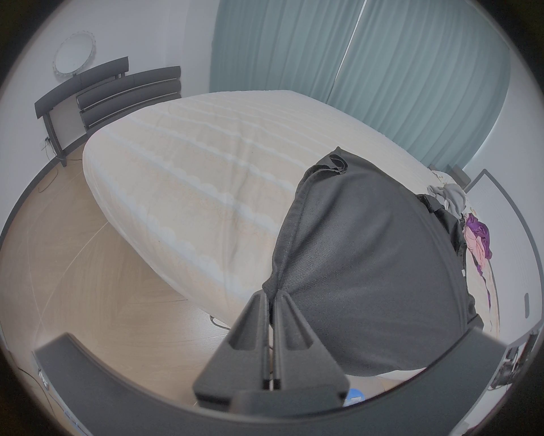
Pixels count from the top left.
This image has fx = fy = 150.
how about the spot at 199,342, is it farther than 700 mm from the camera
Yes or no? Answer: no
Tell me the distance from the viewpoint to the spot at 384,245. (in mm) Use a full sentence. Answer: The spot at 384,245 lies at roughly 181 mm from the camera.
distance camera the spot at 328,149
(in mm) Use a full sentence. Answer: The camera depth at the spot at 328,149 is 336 mm.
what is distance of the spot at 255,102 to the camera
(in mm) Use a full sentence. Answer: Seen from the camera, the spot at 255,102 lies at a depth of 486 mm.
